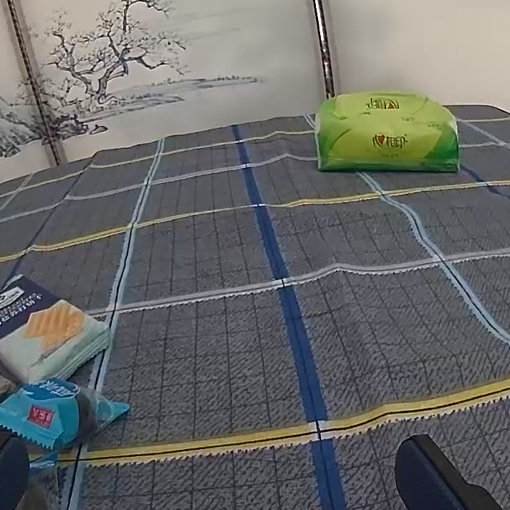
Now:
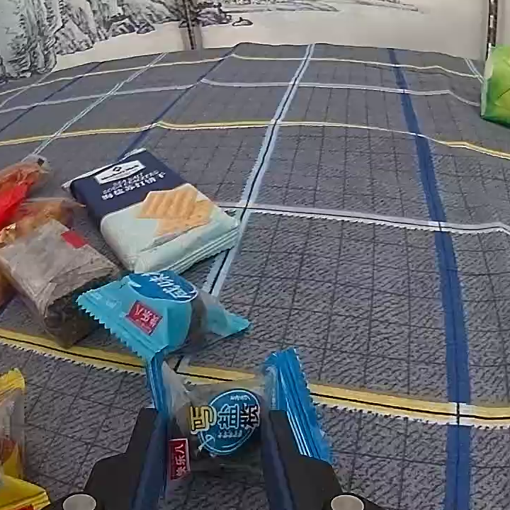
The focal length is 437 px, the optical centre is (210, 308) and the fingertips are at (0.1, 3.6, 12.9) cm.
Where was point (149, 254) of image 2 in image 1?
[38, 367]
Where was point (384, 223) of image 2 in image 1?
[233, 294]
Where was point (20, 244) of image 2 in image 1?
out of view
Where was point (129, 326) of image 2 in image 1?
[31, 426]
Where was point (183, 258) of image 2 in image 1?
[66, 365]
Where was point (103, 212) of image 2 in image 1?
out of view
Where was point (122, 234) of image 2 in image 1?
[14, 355]
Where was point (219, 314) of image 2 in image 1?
[104, 404]
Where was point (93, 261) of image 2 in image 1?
out of view
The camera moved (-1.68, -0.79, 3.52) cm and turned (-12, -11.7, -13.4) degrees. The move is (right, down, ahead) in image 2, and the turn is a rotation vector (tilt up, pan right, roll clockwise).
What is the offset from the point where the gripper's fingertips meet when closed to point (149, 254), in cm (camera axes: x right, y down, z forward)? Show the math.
In image 1: (38, 367)
Lens distortion: too large to triangulate
Depth ≈ 19.0 cm
Right of the camera = (x - centre x) × depth / focal length = (149 - 210) × 19.0 / 437 = -2.7 cm
Down from the camera = (y - centre y) × depth / focal length = (254 - 308) × 19.0 / 437 = -2.3 cm
Offset = (right, down, depth) - fingertips = (-2.7, -2.3, 19.0) - (0.1, 3.6, 12.9) = (-2.8, -5.9, 6.1) cm
If I closed now, would that point be between the fingertips? no
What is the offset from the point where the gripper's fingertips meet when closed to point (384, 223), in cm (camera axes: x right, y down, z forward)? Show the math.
In image 1: (233, 294)
Lens distortion: too large to triangulate
Depth ≈ 20.8 cm
Right of the camera ≈ 8.9 cm
Down from the camera ≈ -4.4 cm
Offset = (right, down, depth) - fingertips = (8.9, -4.4, 20.8) - (0.1, 3.6, 12.9) = (8.8, -8.0, 7.9) cm
If I closed now, would that point be between the fingertips? no
